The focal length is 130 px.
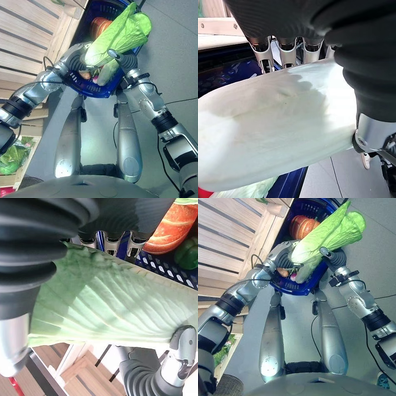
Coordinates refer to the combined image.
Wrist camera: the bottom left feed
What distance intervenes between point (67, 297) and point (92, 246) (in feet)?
0.235

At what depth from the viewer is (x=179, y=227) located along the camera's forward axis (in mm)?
300

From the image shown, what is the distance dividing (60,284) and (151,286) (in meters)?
0.075

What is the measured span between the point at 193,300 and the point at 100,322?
96 mm

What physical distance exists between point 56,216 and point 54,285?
0.050 m

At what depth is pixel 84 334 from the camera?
0.317ft

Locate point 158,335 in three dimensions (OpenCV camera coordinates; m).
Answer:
(0.051, 0.033, 0.110)

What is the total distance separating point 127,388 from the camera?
0.501ft

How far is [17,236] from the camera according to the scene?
0.149 ft

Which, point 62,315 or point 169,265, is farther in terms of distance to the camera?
point 169,265

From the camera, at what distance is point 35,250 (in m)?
0.050

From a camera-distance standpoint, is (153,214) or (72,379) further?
(72,379)

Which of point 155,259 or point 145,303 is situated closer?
point 145,303

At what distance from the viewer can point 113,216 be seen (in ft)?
0.224

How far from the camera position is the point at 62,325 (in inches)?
3.58

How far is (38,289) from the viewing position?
6.4 cm

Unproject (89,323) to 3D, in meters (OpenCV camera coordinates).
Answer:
(-0.007, 0.020, 0.096)

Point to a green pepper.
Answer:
[189, 253]
